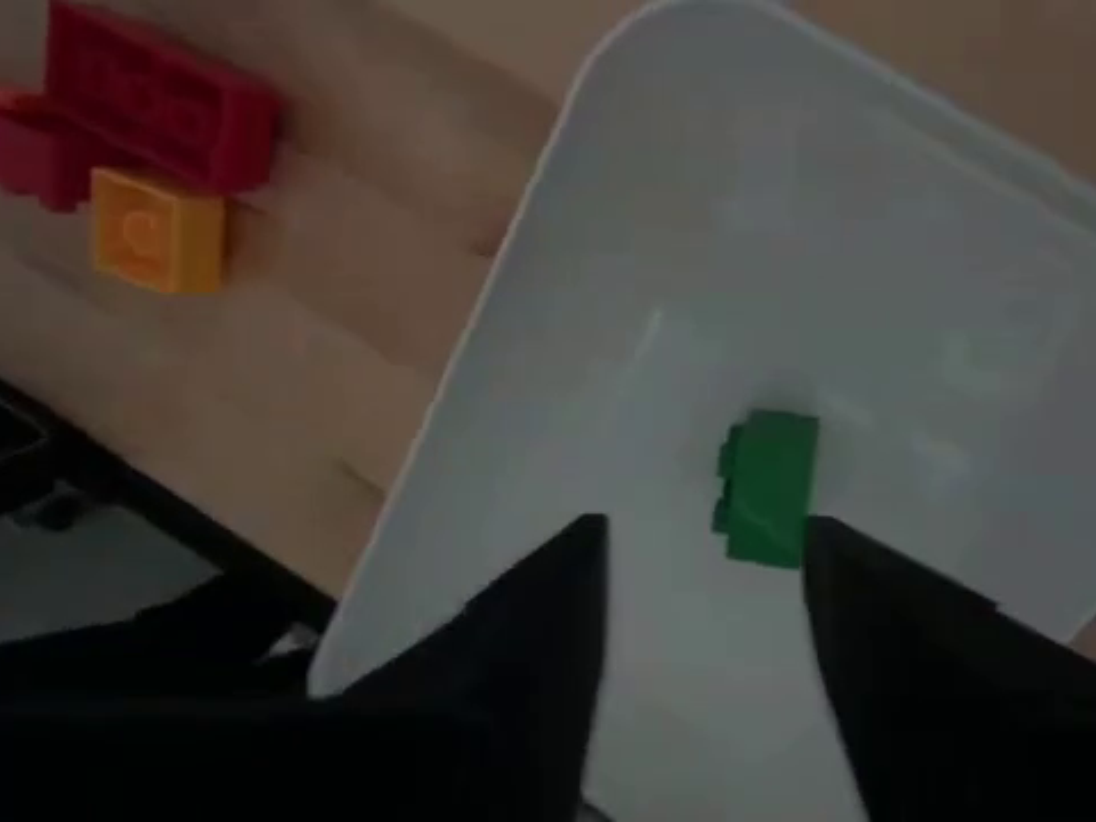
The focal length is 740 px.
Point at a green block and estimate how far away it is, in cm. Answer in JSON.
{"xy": [768, 448], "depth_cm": 19.4}
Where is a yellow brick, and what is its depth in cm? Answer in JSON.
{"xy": [156, 220], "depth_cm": 22.7}
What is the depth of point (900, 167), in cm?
18.6
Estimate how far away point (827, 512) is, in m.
0.218
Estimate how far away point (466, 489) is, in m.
0.252
